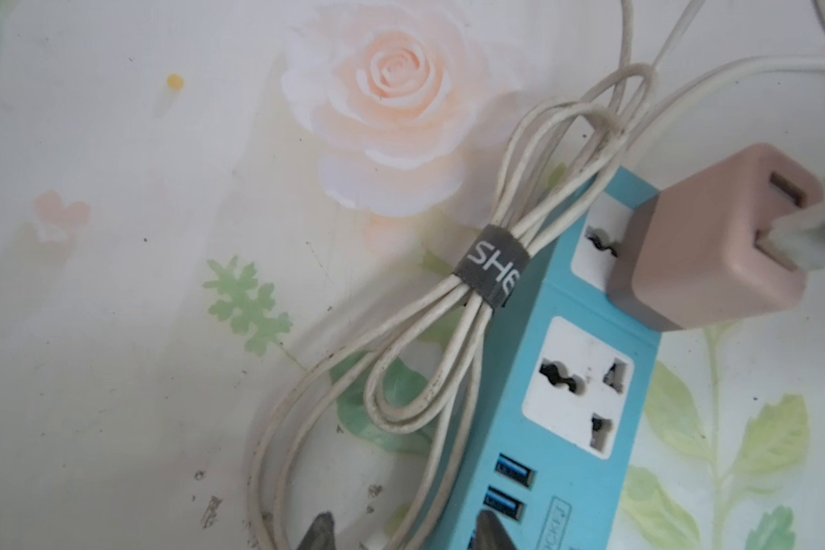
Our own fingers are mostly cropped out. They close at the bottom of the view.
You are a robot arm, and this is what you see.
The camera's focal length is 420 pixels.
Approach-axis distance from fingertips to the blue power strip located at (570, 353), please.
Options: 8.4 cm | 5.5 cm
5.5 cm
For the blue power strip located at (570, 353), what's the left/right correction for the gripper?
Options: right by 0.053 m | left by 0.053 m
right by 0.053 m
